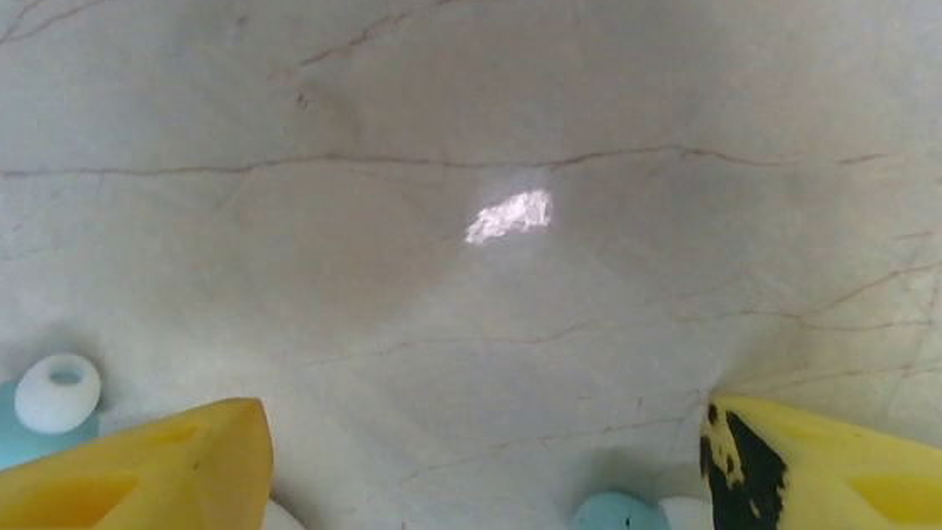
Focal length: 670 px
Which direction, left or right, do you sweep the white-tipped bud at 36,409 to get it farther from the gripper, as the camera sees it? left
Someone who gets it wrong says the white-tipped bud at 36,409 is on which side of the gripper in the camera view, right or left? right
